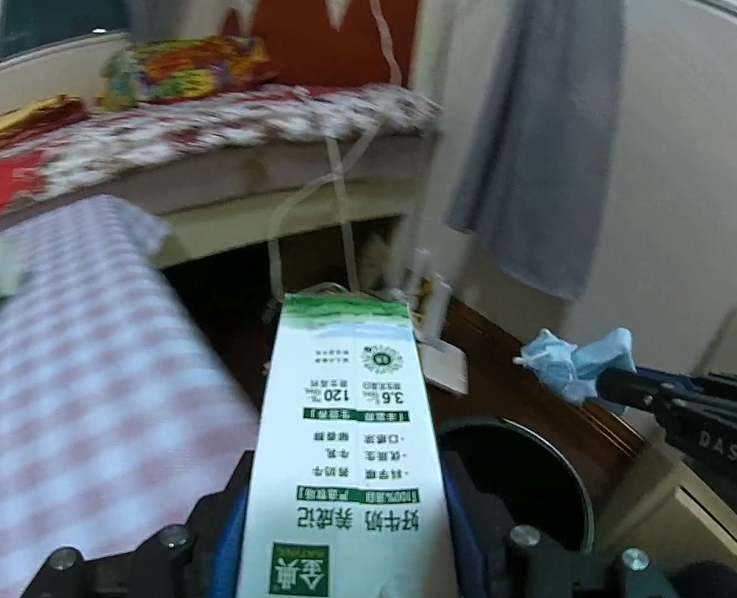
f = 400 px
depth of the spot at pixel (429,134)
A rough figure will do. Roughly 90 cm
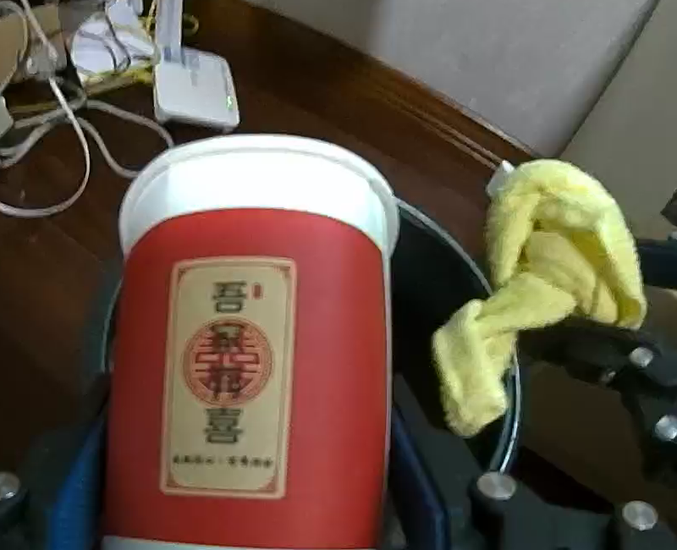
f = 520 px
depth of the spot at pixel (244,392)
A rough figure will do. Roughly 8 cm
